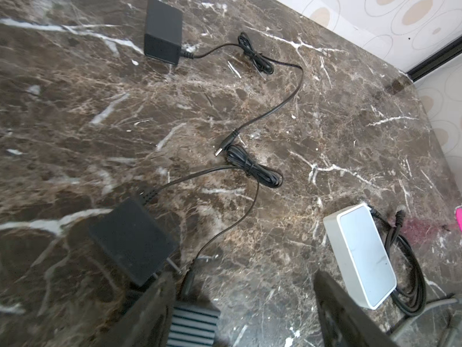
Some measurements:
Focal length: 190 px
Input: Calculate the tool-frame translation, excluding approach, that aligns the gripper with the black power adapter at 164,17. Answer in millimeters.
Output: 79 mm left / 132 mm up.
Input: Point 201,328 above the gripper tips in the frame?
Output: No.
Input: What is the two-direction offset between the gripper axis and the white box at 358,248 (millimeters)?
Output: 143 mm right / 95 mm down.
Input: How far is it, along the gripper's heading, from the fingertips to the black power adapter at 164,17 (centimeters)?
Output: 18.6 cm.
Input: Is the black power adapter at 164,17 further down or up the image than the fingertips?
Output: Up.
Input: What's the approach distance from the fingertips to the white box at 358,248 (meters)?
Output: 0.109 m.
